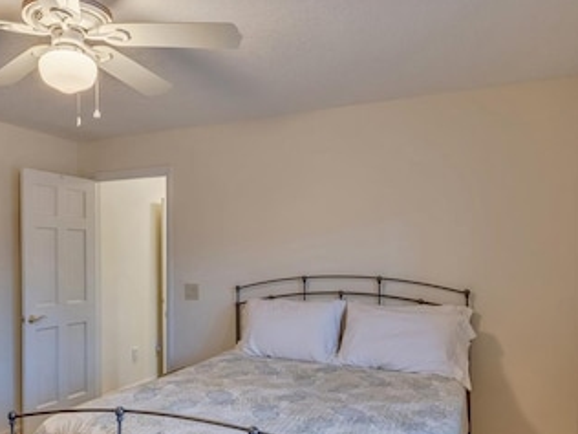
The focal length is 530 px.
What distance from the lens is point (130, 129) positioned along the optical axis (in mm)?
4110

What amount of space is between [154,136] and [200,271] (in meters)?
1.16

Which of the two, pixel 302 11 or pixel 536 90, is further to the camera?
pixel 536 90

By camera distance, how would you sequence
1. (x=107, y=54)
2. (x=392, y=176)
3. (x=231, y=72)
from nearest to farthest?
(x=107, y=54)
(x=231, y=72)
(x=392, y=176)

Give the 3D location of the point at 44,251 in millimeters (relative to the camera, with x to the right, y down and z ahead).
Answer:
(-1827, 256, 3714)

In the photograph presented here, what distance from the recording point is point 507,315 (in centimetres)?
333

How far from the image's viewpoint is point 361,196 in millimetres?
3659

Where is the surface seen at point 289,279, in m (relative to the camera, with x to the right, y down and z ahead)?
(-0.02, 0.45, 3.77)

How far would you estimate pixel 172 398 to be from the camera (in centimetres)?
220

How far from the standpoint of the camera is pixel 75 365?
3.94 m

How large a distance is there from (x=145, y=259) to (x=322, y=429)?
12.5ft

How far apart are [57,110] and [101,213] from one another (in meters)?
1.39

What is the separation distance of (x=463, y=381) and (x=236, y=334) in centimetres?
161

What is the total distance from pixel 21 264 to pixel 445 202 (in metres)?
2.95

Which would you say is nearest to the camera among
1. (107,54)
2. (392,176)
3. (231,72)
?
(107,54)

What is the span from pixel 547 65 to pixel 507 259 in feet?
3.51

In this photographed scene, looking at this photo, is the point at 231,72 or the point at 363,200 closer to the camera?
the point at 231,72

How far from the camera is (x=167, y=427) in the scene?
1.82 metres

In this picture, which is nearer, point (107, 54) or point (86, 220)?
point (107, 54)

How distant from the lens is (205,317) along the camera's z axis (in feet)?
13.0

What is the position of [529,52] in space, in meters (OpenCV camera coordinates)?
(1.15, -0.79, 2.91)

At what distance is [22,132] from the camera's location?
153 inches

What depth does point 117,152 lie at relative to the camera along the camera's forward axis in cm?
435
